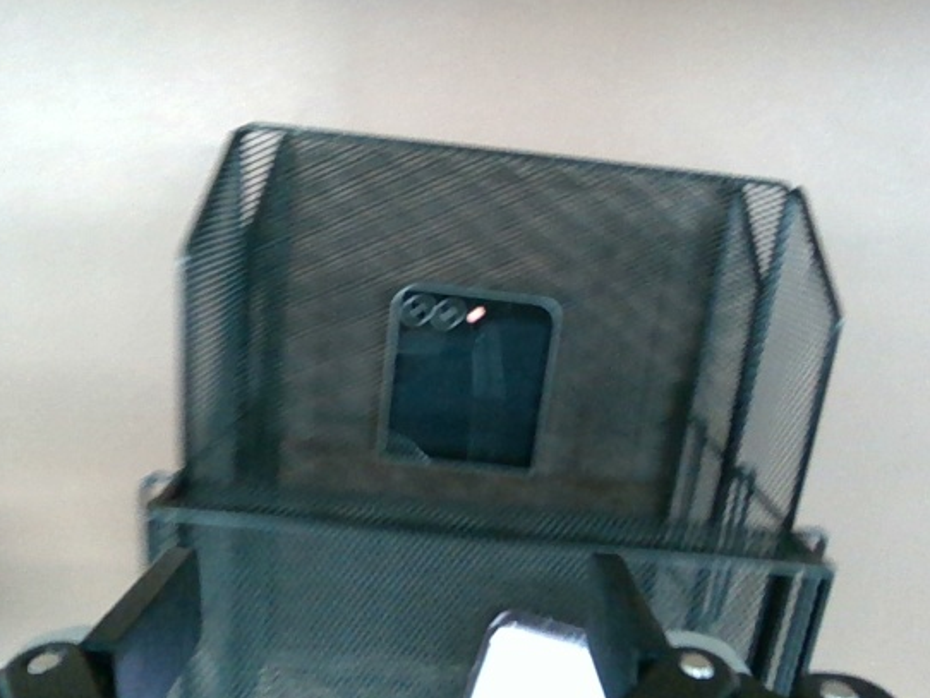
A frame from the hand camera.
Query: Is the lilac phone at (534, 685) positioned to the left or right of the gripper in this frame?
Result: right
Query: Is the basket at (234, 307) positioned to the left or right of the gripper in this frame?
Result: left
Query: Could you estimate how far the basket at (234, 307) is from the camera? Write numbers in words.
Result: twenty-nine centimetres
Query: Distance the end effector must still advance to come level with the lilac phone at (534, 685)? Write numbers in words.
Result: eight centimetres
